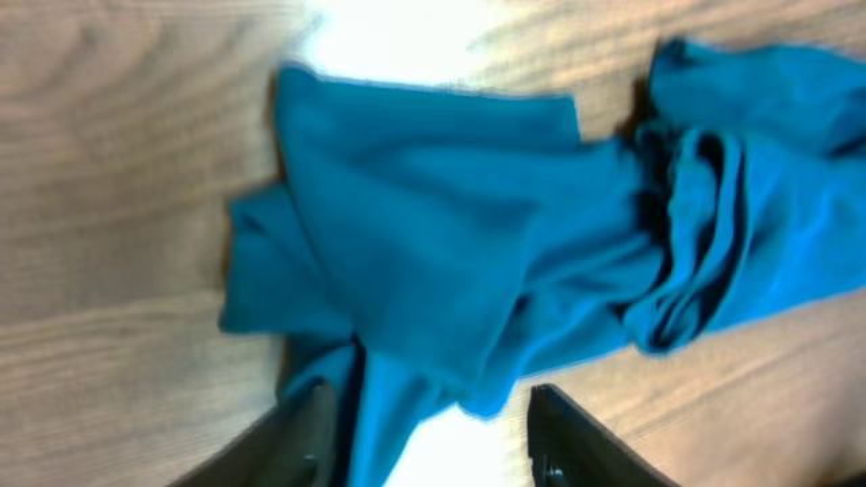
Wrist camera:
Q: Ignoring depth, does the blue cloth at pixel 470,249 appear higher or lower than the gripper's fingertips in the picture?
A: Higher
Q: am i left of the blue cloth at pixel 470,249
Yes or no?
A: Yes
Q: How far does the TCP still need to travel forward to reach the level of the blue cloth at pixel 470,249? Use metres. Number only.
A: 0.119
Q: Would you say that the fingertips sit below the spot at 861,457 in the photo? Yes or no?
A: No
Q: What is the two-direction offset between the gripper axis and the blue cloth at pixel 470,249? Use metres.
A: right by 0.018 / down by 0.023
